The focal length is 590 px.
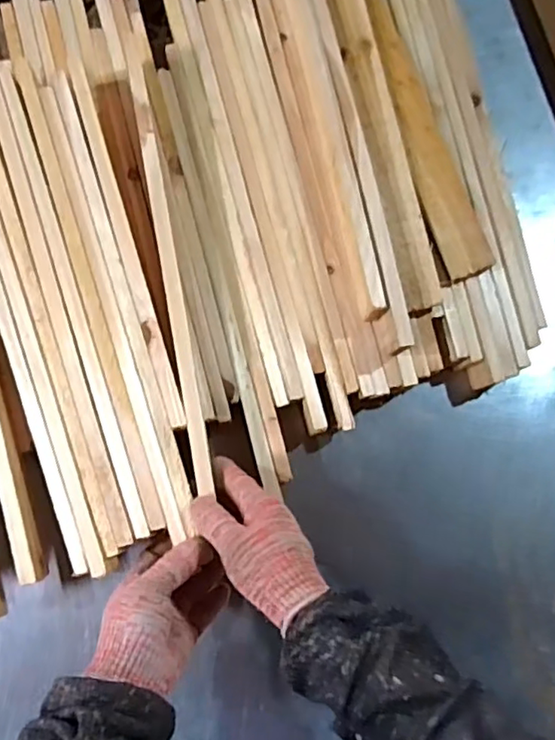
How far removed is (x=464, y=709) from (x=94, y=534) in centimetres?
32.9

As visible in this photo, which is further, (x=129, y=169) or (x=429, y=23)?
(x=429, y=23)

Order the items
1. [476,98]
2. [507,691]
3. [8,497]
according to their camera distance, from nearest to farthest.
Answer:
1. [8,497]
2. [507,691]
3. [476,98]

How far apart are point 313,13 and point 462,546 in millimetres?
588

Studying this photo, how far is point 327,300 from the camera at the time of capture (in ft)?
2.047

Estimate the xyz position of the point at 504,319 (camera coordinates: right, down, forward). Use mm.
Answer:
(239, -52, 637)

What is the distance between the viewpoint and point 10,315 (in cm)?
54.9

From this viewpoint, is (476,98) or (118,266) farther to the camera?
(476,98)

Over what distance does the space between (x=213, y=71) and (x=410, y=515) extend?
21.02 inches

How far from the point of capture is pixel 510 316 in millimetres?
638

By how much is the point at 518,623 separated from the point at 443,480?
0.548ft

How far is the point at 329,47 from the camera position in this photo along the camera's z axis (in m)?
0.628

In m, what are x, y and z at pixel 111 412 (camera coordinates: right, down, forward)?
(-0.156, 0.041, 0.540)

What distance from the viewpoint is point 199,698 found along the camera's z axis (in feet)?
1.911

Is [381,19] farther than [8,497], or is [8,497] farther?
[381,19]

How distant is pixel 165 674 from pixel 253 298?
1.193 ft

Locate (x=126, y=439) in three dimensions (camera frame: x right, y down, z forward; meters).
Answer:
(-0.141, 0.065, 0.537)

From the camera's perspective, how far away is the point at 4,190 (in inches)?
22.48

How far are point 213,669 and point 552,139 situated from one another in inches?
28.45

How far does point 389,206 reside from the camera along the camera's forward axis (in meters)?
0.633

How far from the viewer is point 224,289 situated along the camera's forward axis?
616 millimetres

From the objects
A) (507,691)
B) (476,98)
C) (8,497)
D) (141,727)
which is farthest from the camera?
(476,98)

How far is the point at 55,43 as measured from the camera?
2.150 feet
